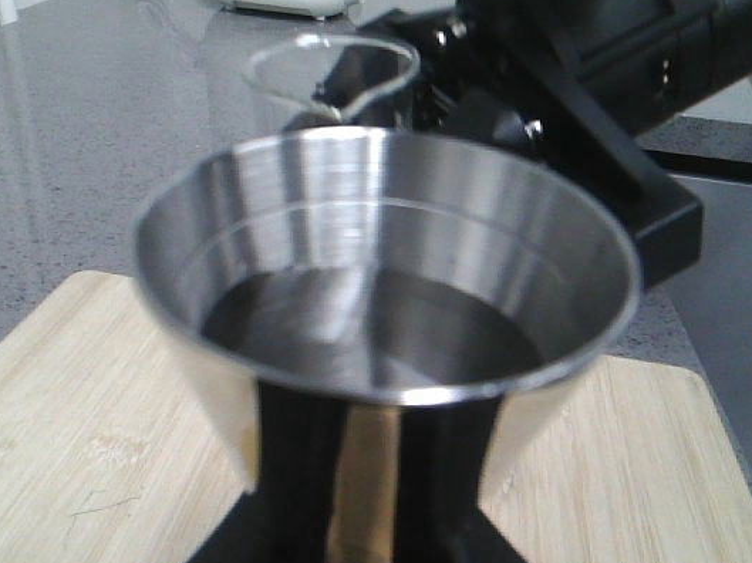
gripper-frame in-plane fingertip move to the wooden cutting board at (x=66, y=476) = left 0.09 m, down 0.05 m
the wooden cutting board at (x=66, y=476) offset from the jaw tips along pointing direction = 0.09 m
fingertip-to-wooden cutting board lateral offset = left 0.09 m
